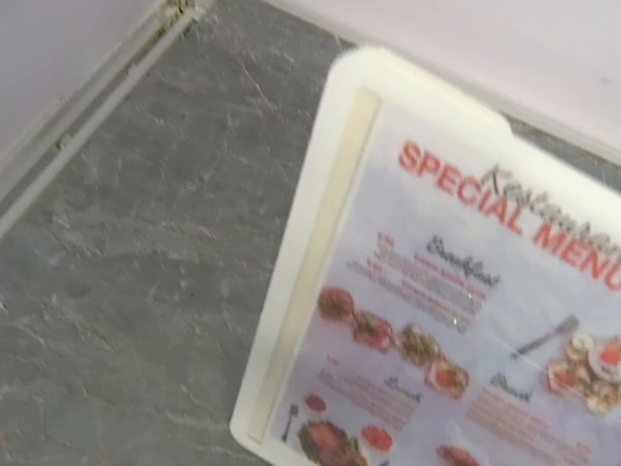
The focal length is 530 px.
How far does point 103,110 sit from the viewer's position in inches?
16.85

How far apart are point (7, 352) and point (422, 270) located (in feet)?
0.831

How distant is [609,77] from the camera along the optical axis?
471 mm

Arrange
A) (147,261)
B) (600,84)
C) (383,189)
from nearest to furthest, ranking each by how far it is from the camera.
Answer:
(383,189), (147,261), (600,84)

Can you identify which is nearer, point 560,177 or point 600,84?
point 560,177

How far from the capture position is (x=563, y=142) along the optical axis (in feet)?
1.591

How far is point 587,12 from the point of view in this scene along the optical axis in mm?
450

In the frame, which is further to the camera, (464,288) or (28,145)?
(28,145)

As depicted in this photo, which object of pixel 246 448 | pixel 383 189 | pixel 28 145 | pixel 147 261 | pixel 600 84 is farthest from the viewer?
pixel 600 84

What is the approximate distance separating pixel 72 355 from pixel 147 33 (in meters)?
0.281

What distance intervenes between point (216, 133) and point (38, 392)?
214mm

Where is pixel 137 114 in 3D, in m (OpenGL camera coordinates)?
(-0.127, 0.081, -0.429)

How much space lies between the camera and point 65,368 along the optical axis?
315 millimetres

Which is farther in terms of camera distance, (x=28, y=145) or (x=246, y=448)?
(x=28, y=145)

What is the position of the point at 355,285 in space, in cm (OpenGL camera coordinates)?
(1.9, -2.0, -20.7)

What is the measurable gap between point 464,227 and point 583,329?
52mm

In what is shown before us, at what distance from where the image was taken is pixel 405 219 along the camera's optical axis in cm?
18.5

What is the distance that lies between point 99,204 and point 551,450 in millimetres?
314

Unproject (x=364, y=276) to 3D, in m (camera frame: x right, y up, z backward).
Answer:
(0.022, -0.016, -0.203)

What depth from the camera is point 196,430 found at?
0.303 meters

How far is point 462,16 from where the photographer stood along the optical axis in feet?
1.624

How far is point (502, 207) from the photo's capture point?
0.167 metres

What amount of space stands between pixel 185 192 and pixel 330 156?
0.747 feet
